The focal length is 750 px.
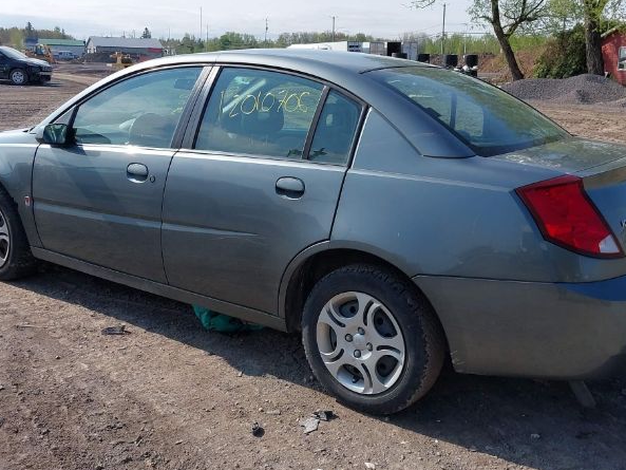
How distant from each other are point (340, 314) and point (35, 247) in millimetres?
2473

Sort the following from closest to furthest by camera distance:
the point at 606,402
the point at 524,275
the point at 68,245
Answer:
1. the point at 524,275
2. the point at 606,402
3. the point at 68,245

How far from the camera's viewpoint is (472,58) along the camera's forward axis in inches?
647

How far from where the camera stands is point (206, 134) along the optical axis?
161 inches

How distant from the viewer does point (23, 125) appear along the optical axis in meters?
15.7

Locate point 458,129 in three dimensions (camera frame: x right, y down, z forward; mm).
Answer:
(687, -498, 3522)

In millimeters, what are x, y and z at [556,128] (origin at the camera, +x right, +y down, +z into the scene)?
(1386, -606, 4239)

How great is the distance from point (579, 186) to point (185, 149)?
2099 millimetres

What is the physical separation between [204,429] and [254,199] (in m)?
1.11

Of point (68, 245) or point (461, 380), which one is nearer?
point (461, 380)

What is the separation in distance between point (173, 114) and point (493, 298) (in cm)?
217

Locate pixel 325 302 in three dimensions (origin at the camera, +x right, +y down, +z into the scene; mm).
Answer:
(60, 319, 3568)

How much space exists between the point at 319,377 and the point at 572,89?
1096 inches

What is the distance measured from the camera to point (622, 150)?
12.5 ft

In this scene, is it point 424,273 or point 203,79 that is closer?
point 424,273

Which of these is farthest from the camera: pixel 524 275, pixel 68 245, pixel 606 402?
pixel 68 245

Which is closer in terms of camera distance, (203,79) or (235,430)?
(235,430)

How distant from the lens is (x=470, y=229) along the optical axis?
123 inches

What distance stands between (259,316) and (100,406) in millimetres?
879

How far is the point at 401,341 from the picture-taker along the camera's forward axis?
3367 mm

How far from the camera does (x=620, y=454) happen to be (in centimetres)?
327

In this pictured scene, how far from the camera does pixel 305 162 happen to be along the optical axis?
364 centimetres

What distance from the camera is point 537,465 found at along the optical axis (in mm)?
3194
